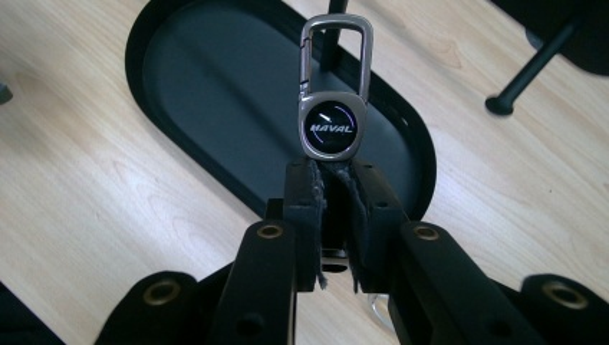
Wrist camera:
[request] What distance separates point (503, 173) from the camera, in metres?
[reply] 0.29 m
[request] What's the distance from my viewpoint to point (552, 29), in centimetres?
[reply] 11 cm
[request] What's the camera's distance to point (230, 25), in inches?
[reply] 12 in
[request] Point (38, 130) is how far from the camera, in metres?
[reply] 0.28 m
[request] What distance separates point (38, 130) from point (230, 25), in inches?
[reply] 8 in
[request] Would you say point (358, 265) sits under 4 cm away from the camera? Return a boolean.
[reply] false
